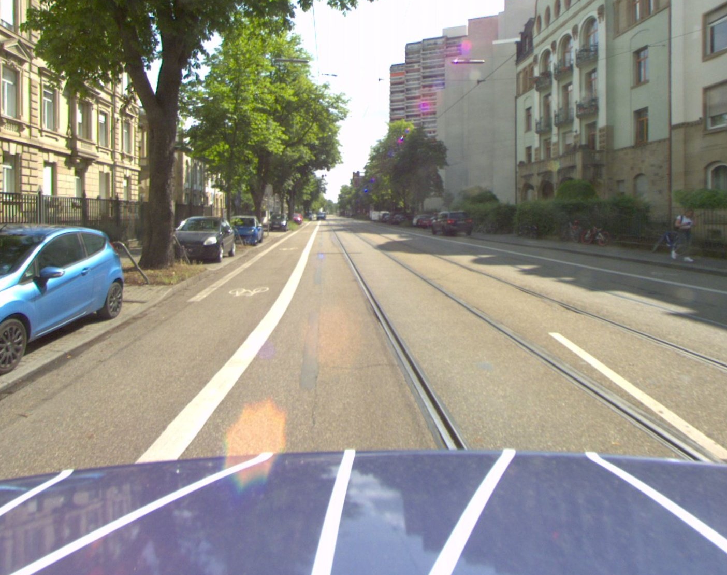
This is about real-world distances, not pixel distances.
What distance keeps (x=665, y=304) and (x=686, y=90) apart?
19.7 m

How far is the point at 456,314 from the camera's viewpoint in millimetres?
7853

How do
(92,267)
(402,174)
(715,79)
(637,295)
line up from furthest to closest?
(402,174)
(715,79)
(637,295)
(92,267)

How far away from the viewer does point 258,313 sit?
319 inches

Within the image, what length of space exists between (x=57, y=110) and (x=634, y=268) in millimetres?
27125

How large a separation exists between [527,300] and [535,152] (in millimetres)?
34571

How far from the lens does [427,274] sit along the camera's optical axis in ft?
41.6

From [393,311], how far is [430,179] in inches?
2078

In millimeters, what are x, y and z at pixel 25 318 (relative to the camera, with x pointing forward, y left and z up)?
(5116, 3672, -318)

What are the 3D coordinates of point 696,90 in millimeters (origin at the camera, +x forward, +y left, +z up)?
(22095, -16115, 9504)

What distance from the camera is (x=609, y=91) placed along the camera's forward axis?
91.6ft

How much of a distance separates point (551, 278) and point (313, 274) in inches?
238

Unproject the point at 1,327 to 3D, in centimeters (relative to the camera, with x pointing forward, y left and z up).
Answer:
(476, 365, -38)

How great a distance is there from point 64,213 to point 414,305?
40.1 ft

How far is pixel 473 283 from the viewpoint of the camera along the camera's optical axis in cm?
1092

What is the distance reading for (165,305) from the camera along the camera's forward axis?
9111 mm

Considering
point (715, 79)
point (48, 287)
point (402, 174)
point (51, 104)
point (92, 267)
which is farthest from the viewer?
point (402, 174)

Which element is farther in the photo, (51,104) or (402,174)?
(402,174)

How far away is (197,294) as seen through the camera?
1037 centimetres

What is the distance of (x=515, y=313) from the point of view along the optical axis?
7.92m

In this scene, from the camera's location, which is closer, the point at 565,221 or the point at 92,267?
the point at 92,267

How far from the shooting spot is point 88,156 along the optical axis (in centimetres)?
2575

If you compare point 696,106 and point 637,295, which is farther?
point 696,106
